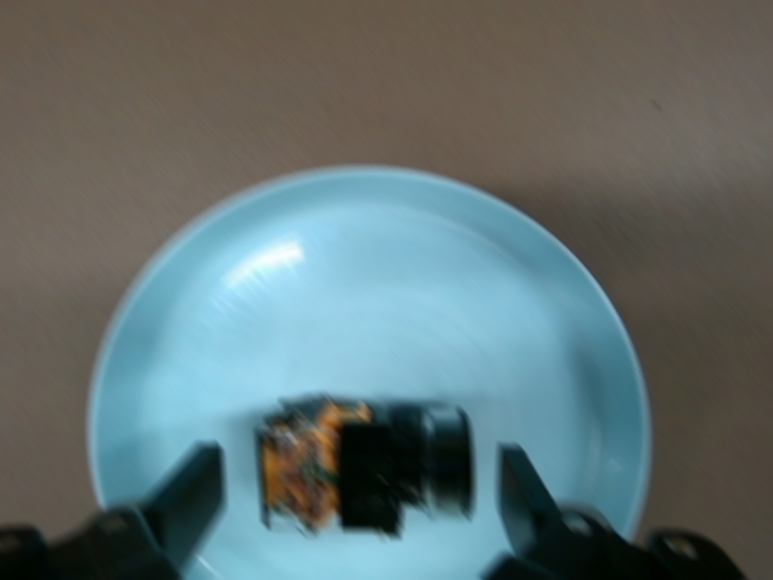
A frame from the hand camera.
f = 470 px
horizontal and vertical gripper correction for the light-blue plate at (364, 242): 0 centimeters to the right, then 8 centimeters up
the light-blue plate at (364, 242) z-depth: 16 centimeters
